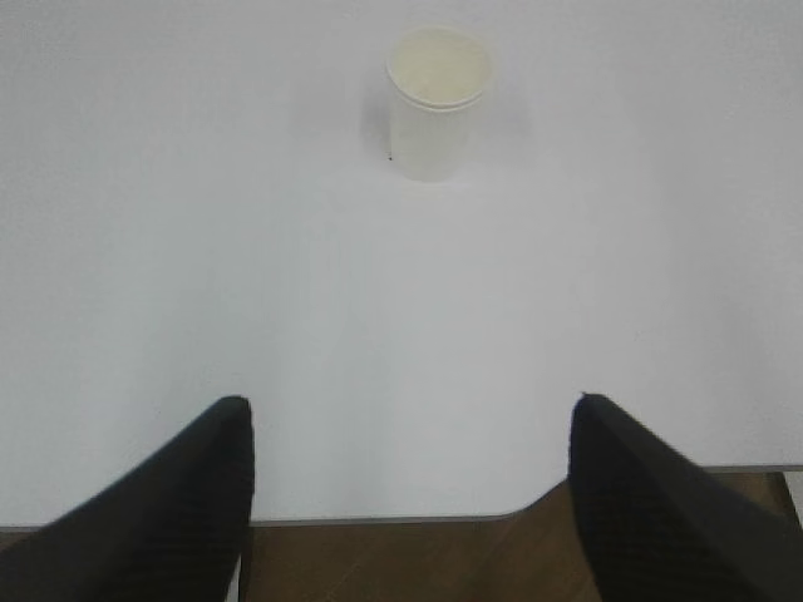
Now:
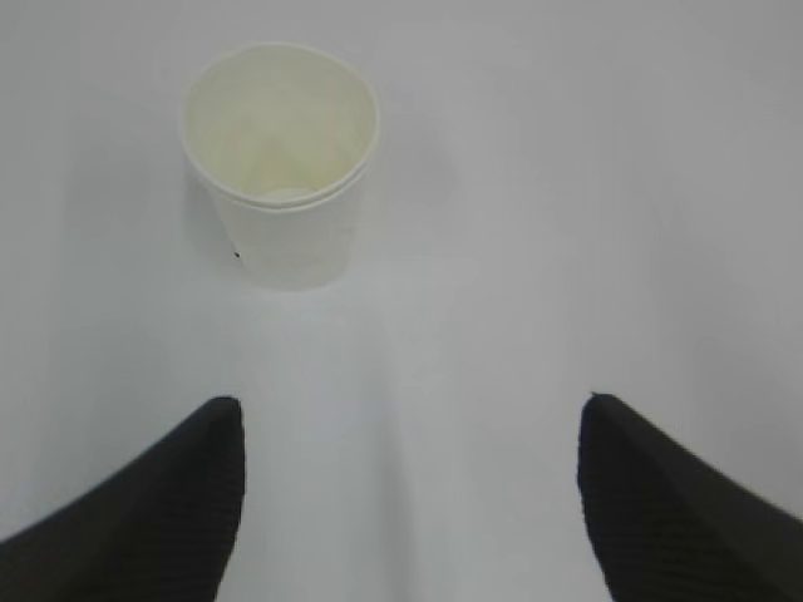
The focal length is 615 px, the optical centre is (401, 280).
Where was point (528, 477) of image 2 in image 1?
[558, 294]
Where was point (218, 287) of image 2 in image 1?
[377, 173]
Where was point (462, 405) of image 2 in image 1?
[521, 252]
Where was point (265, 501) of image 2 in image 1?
[401, 284]
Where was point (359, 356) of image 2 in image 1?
[459, 219]
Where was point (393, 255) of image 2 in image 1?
[484, 167]
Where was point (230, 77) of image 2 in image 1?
[408, 41]
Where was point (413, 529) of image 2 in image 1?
[486, 310]
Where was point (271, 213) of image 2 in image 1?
[427, 113]
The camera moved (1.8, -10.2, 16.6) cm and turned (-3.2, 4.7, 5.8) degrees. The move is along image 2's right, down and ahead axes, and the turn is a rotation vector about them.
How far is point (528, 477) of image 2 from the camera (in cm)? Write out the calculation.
Match in image 1: (558, 294)
Lens distortion: small
Without the rotation = (558, 294) rotated by (3.2, -4.7, -5.8) degrees = (504, 247)
Parallax in y = 247 − 477 = -230 px
Pixels from centre = 247 − 280 = -33 px
Depth = (focal length × move down − pixels from centre × move ahead) ÷ parallax = (615 × (-10.2) − (-33) × 16.6) ÷ (-230) = (-6273 − (-547.8)) ÷ (-230) = -5725.2 ÷ (-230) = 24.9 cm
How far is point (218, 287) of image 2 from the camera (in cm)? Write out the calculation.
Match in image 1: (377, 173)
Lens distortion: small
Without the rotation = (377, 173) rotated by (3.2, -4.7, -5.8) degrees = (313, 142)
Parallax in y = 142 − 287 = -145 px
Pixels from centre = 142 − 280 = -138 px
Depth = (focal length × move down − pixels from centre × move ahead) ÷ parallax = (615 × (-10.2) − (-138) × 16.6) ÷ (-145) = (-6273 − (-2290.8)) ÷ (-145) = -3982.2 ÷ (-145) = 27.5 cm
